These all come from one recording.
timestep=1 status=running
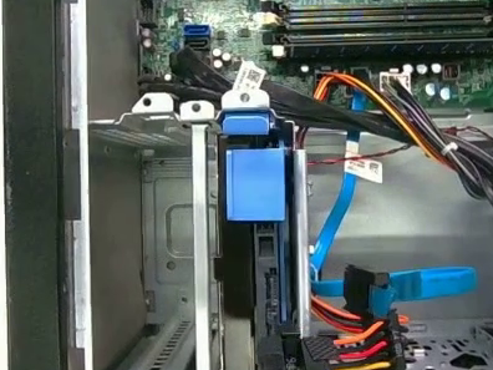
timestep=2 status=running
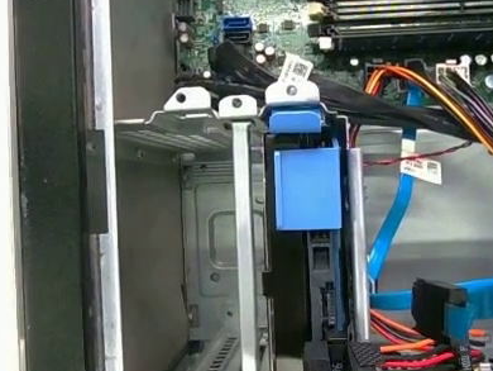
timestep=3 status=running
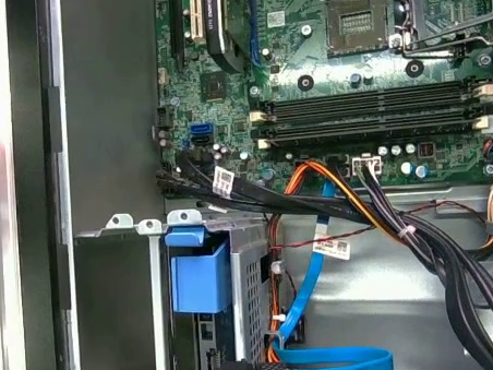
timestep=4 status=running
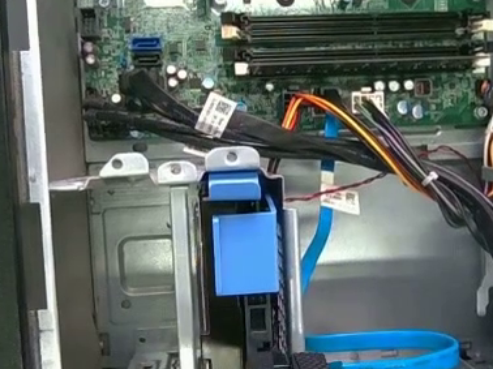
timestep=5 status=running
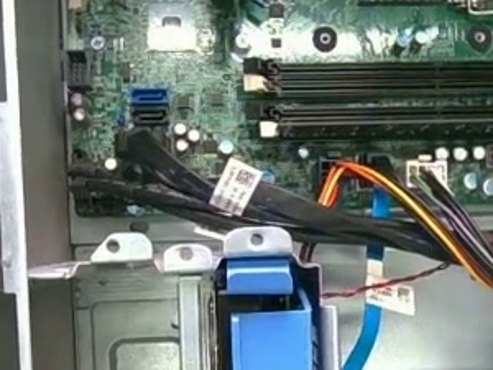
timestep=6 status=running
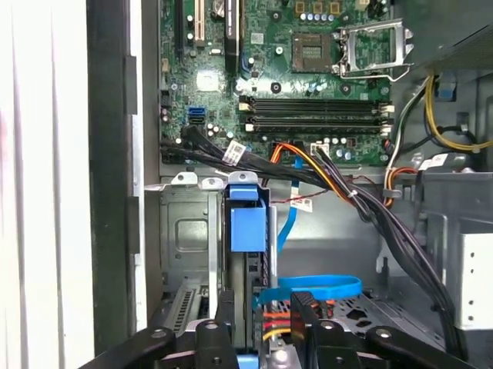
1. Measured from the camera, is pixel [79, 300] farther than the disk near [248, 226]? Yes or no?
yes
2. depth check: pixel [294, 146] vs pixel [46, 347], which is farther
pixel [46, 347]
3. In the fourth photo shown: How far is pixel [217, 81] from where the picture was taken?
11.9 in
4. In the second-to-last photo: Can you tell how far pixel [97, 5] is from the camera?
12.3 in
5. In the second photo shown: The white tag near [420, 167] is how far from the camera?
9.8 in
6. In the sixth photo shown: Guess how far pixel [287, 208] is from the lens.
13.5 in
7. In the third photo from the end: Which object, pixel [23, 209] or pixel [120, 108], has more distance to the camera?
pixel [120, 108]
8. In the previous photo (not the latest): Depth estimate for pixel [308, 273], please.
7.0 in
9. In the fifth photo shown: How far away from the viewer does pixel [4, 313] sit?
6.0 in
